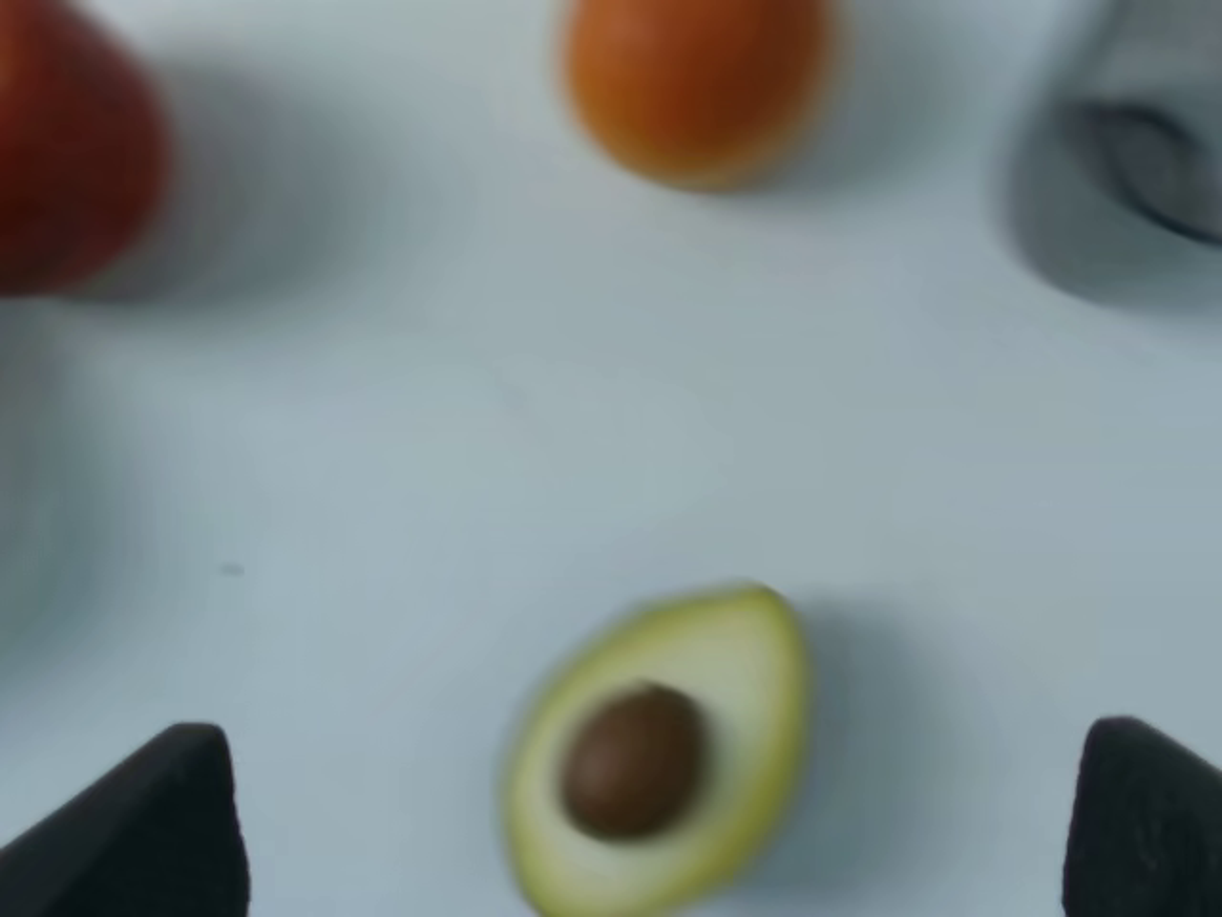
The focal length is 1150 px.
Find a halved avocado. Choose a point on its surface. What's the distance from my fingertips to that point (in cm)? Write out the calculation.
Where the fingertips would meet: at (652, 762), depth: about 12.0 cm
Halved avocado: at (657, 753), depth: about 25.8 cm
Ahead = object depth - fingertip depth = 25.8 - 12.0 = 13.8 cm
Right of the fingertips: about 0.7 cm
Down from the fingertips: about 3.3 cm
Total distance = sqrt(ahead^2 + right^2 + down^2) = sqrt(13.8^2 + 0.7^2 + 3.3^2) = 14.2 cm
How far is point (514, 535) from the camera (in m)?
0.308
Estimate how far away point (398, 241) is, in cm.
31.3
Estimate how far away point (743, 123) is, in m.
0.261
